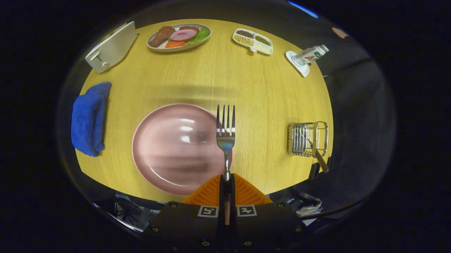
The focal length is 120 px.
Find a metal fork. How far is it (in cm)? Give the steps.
Location: (226, 147)
Endpoints: (217, 143), (234, 143)
Size in the image = 234 - 217 = 17 px
Real size: about 2.1 cm
Depth = focal length * real size / size in the image = 120 * 2.1 / 17 = 14.8 cm
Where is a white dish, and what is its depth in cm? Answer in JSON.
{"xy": [262, 47], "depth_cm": 29.4}
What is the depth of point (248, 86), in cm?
28.1
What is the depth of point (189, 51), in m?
0.234
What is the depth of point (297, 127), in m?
0.283
